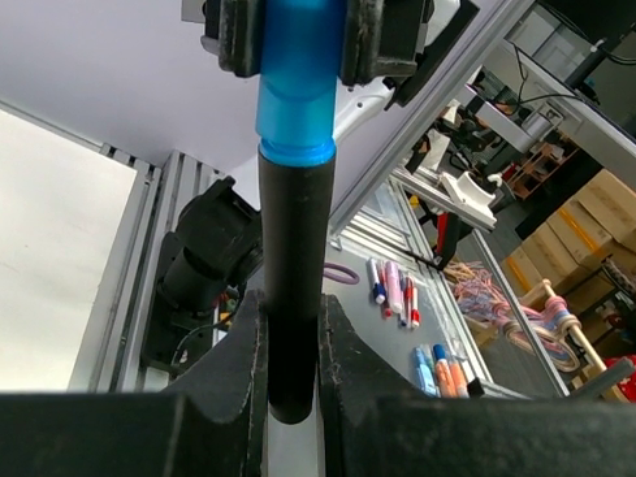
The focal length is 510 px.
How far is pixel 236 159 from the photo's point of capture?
2.677ft

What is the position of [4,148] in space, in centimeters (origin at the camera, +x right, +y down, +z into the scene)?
(-36.2, -10.4, 57.2)

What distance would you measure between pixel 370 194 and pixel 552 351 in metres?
1.620

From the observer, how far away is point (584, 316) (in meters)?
3.496

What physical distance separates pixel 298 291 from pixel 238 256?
362 mm

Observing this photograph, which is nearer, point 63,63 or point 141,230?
point 141,230

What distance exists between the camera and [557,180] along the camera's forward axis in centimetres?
440.8

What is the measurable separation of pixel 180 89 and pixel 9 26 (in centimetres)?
22.6

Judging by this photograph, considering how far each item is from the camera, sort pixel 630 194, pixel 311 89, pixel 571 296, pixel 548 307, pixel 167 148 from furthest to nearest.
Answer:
pixel 571 296
pixel 630 194
pixel 548 307
pixel 167 148
pixel 311 89

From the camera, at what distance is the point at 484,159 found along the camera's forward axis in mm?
1459

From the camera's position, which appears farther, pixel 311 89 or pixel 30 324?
pixel 30 324

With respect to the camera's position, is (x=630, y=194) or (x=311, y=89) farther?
(x=630, y=194)

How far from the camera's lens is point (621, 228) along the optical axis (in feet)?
10.540

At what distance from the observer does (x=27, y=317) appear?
0.434 meters

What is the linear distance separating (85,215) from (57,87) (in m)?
0.249

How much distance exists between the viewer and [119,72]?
2.301ft

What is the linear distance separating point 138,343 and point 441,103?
0.549 meters

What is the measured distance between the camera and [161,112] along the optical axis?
29.42 inches

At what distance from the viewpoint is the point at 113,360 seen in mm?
465

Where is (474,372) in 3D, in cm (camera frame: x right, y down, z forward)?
(25.4, 21.9, 82.9)

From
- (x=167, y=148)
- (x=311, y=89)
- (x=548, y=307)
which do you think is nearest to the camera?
(x=311, y=89)

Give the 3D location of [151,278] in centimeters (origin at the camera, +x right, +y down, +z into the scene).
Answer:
(-18.5, 4.5, 55.8)

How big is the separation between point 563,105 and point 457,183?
24.46 inches
